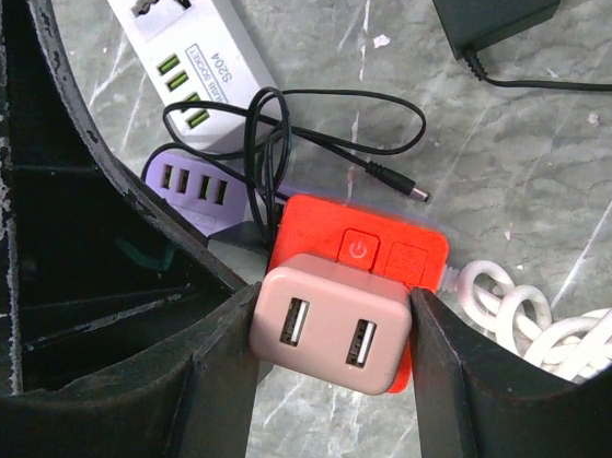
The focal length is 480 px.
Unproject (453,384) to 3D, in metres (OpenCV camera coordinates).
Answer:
(0.024, 0.026, 0.075)

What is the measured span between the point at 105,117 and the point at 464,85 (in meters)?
0.209

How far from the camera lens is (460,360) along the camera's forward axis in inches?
3.28

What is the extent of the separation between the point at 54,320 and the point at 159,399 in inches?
2.62

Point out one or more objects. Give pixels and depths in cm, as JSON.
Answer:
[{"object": "red socket", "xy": [367, 246], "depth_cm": 16.1}, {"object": "worktop", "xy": [564, 142], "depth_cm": 21.8}]

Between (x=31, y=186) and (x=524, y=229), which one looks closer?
(x=31, y=186)

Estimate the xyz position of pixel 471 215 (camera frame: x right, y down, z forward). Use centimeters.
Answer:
(8.5, -0.7, 23.6)

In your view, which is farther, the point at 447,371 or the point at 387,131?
the point at 387,131

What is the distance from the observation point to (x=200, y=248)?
0.143 meters

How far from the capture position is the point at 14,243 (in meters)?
0.103

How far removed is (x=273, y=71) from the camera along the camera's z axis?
26.2 cm

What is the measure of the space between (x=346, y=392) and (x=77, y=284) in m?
0.182

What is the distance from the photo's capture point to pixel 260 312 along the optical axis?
0.123 metres

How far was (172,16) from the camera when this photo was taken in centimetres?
24.4

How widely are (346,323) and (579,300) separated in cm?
16.4

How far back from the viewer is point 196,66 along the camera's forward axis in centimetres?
24.3

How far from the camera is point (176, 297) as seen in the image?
0.473ft
